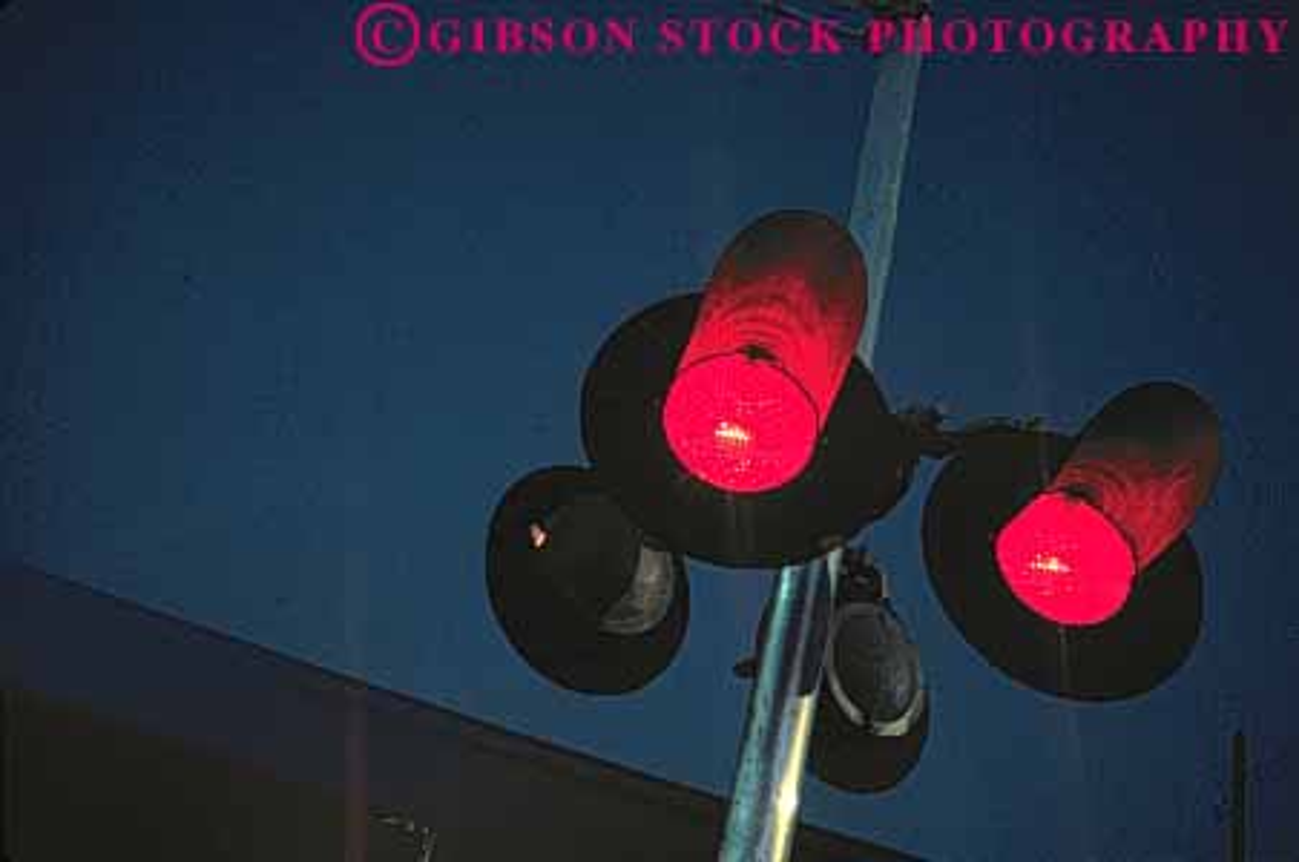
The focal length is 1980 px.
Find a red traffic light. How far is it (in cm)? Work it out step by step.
Location: (751, 406)
Endpoints: (699, 558), (817, 214)
Size in the image = sqrt((817 - 699)**2 + (558 - 214)**2) = 364 px
Actual size ~ 65.0 cm
Distance = focal length * actual size / size in the image = 1980 * 65.0 / 364 = 353.6 cm
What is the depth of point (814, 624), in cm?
397.2
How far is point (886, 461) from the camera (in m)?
3.600
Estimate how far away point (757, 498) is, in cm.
350.9
